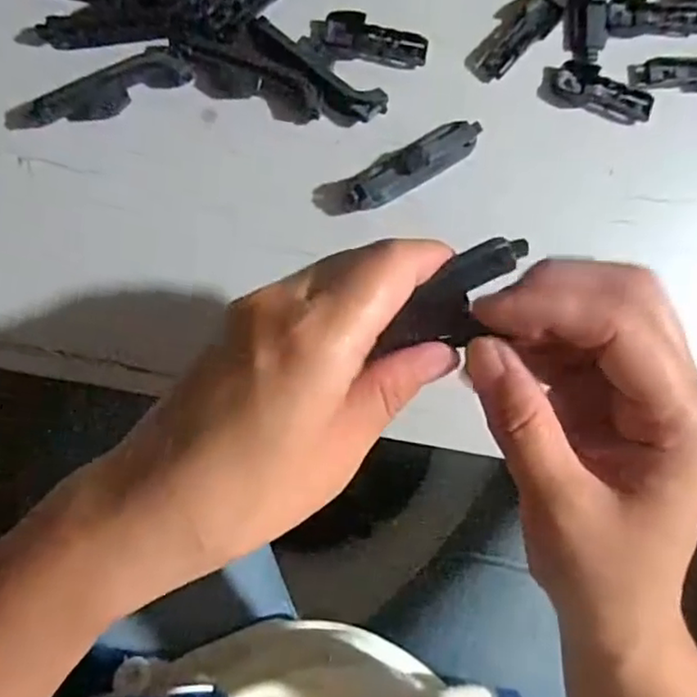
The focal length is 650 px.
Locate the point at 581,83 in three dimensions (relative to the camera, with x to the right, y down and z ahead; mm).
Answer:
(118, -134, 329)

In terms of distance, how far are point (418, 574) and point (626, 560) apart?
0.985 ft

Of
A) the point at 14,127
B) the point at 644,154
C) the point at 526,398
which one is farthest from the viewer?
the point at 644,154

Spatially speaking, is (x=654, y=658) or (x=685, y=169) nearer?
(x=654, y=658)

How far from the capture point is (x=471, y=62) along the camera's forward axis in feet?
1.067

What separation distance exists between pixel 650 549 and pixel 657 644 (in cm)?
3.8

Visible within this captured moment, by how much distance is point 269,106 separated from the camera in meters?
0.310

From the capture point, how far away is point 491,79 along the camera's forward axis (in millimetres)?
328

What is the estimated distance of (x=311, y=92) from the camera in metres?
0.307

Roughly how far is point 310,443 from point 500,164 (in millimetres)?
206

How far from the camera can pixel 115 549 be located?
18.4 cm

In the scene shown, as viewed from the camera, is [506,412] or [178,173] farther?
[178,173]

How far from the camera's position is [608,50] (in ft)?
1.085

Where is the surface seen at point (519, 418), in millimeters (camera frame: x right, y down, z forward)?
(51, 21, 193)

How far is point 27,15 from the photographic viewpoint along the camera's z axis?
0.996 feet

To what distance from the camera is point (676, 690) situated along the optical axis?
0.212 m

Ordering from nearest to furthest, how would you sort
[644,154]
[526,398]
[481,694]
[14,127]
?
1. [526,398]
2. [14,127]
3. [644,154]
4. [481,694]

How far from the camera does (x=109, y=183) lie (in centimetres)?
31.6

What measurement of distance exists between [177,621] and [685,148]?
39.3cm

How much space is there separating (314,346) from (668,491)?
10.8 cm

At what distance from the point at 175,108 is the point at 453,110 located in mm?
135

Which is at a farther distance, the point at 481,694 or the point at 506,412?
the point at 481,694

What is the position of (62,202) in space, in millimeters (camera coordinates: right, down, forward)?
(-137, -70, 314)
